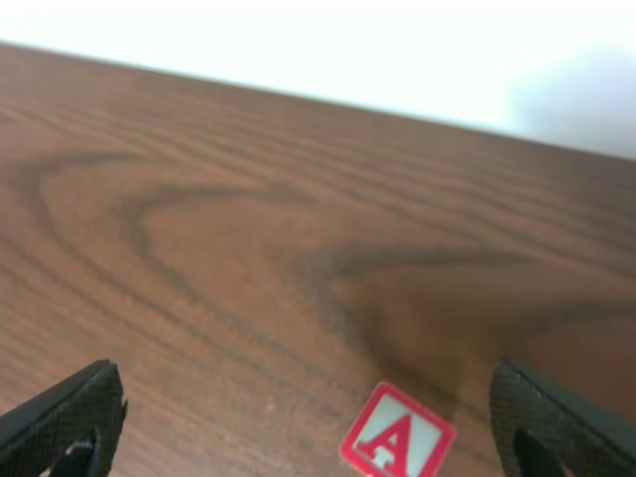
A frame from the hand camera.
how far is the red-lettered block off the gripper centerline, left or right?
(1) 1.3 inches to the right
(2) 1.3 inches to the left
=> (1)
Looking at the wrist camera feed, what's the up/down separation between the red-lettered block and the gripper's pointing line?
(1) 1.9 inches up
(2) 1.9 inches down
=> (2)
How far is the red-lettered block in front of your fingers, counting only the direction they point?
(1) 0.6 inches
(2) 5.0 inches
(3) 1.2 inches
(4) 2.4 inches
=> (3)
